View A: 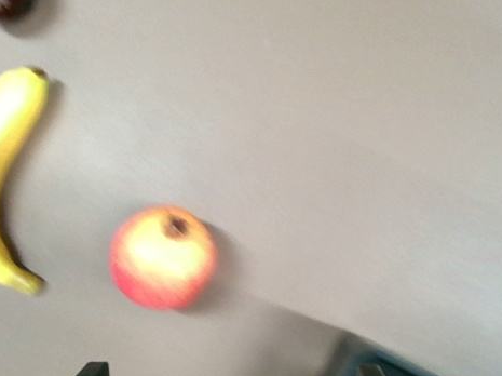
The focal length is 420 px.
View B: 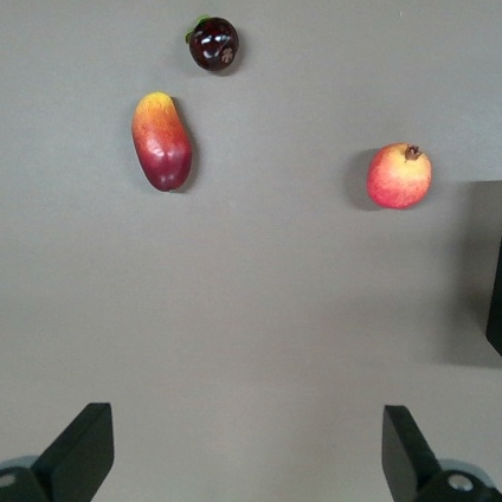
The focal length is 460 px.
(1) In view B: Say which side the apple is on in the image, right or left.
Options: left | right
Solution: right
